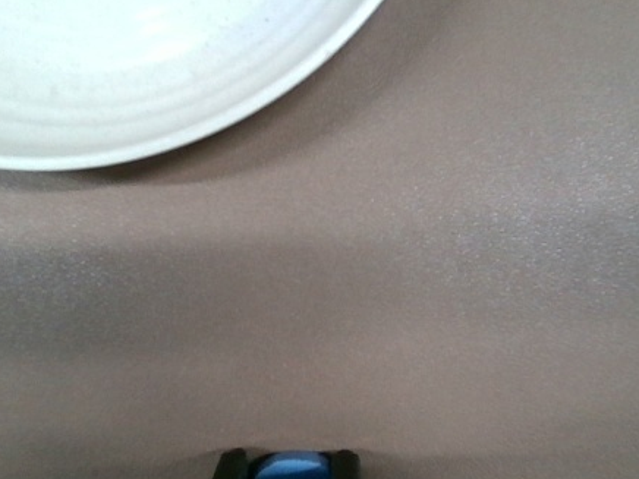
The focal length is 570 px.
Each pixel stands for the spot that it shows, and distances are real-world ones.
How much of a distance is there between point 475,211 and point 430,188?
1.4 cm

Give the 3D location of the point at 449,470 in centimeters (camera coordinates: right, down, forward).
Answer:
(3.6, 6.4, 15.2)

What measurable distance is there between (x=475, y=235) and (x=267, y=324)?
0.062 m

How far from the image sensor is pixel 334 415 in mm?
154

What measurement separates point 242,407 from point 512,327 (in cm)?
7.8

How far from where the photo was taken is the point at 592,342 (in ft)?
0.500

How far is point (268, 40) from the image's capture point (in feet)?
0.487

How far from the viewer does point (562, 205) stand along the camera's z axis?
0.506ft

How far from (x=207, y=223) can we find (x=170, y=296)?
2.3 centimetres

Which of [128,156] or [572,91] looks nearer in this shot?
[128,156]

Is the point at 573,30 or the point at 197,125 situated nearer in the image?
the point at 197,125

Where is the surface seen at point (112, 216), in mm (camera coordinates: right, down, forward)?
(-57, -6, 158)

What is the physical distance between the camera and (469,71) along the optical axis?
0.512ft

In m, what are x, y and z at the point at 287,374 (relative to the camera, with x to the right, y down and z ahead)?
(-0.009, 0.037, 0.155)

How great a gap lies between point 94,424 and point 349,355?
7.4 cm

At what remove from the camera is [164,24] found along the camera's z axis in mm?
155

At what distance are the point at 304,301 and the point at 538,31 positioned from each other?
97 millimetres

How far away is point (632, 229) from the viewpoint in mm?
153

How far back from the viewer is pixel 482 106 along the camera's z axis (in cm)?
15.6

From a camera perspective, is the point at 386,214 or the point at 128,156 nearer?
the point at 128,156

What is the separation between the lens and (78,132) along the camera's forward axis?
145mm
